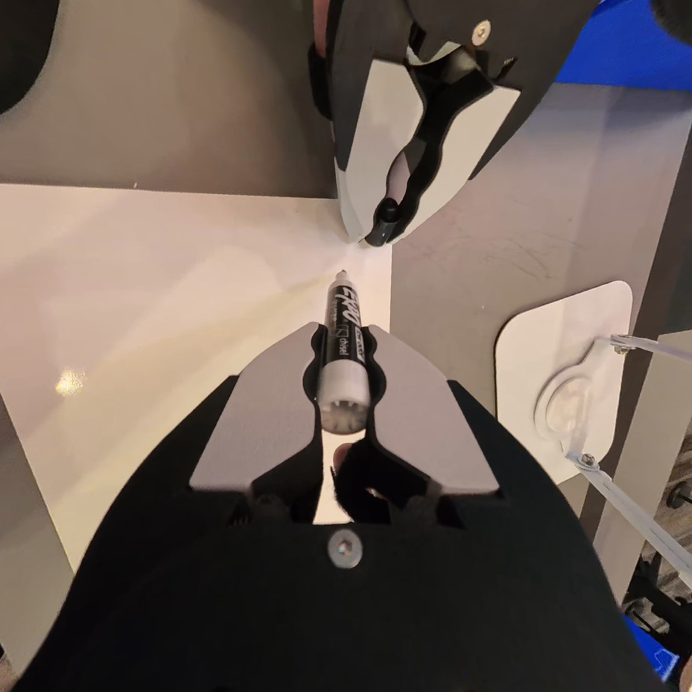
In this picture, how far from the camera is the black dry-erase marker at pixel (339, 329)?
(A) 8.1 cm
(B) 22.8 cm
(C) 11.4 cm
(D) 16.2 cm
C
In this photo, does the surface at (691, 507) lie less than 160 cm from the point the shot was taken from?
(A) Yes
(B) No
B
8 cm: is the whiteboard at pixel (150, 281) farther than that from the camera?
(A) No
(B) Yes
B
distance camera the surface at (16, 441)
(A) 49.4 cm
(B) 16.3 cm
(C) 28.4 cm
B
